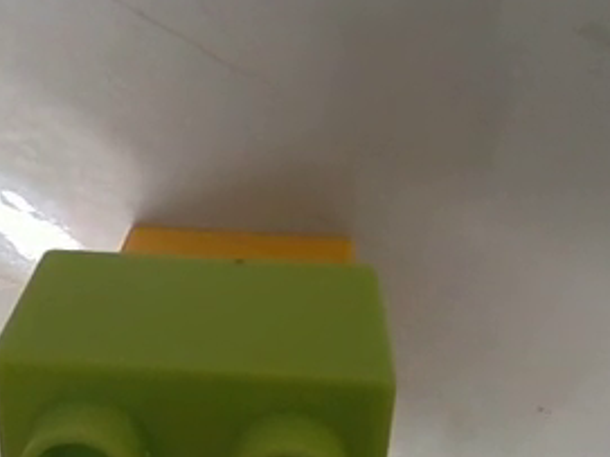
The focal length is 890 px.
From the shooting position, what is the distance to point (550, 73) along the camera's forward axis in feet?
0.377

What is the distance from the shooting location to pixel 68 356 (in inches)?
2.69

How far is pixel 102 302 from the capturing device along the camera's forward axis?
7.6cm

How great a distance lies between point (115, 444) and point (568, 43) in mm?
76

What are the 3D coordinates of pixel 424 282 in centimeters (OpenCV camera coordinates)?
(1.6, 0.8, 12.8)

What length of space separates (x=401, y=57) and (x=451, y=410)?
5.5cm

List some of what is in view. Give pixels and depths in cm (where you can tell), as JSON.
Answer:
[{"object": "lime-green brick", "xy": [196, 422], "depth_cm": 6.9}, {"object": "orange block", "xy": [239, 244]}]

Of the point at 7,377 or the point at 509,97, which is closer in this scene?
the point at 7,377

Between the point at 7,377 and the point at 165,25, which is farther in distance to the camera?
the point at 165,25

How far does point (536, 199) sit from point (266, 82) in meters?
0.039

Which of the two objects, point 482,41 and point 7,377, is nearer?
point 7,377

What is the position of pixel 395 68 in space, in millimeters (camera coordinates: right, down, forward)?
(11, -20, 115)

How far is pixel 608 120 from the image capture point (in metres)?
0.118

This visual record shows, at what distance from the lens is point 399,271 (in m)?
0.128

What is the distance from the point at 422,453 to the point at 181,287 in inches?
2.97

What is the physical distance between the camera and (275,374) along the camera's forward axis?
0.068 m

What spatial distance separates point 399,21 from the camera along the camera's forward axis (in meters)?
0.112

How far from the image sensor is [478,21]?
4.42 inches
